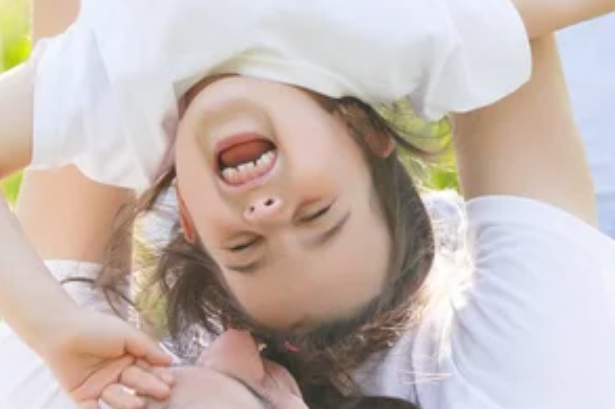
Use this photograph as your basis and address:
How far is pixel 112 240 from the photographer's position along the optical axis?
13.5 ft

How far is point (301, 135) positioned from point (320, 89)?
0.09 meters

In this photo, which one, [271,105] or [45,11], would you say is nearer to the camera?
[271,105]

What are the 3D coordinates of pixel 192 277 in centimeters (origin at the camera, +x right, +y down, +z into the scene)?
(-14, 9, 387)

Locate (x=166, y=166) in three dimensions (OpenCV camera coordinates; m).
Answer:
(-0.16, -0.04, 3.66)

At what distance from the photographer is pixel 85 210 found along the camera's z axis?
4.18 m

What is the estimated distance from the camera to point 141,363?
11.5 feet

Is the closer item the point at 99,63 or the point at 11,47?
the point at 99,63

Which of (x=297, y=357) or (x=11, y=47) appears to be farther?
(x=11, y=47)

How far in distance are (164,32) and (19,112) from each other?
21cm

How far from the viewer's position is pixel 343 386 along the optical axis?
12.3 feet

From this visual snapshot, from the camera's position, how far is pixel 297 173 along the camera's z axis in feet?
11.1

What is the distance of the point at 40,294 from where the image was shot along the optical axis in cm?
347

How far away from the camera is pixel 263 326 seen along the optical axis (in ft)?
12.0

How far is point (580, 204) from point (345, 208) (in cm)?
50

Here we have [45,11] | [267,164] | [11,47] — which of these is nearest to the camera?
[267,164]

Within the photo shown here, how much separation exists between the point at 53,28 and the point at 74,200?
0.93ft

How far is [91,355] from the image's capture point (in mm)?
3497

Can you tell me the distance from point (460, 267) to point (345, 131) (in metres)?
0.40

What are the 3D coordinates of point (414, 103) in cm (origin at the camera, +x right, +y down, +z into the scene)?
(12, -12, 364)

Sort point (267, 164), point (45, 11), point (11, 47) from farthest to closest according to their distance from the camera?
point (11, 47), point (45, 11), point (267, 164)

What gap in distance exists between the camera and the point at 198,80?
11.6 feet

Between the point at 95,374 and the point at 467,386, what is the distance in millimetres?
464
